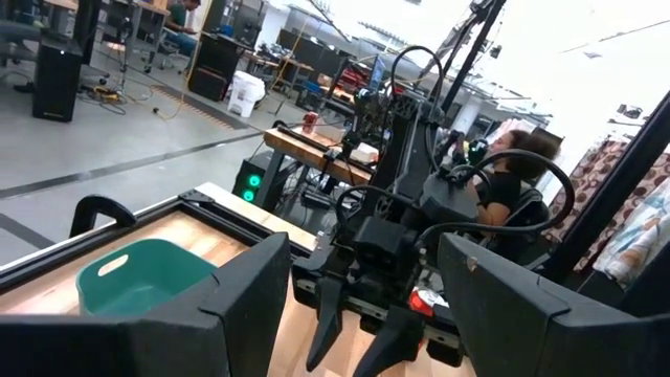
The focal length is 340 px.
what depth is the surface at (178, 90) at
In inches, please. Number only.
205.1

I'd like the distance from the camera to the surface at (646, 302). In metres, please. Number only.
1.814

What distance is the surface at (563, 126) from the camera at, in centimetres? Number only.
466.6

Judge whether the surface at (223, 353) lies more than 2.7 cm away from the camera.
yes

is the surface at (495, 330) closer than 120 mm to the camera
yes

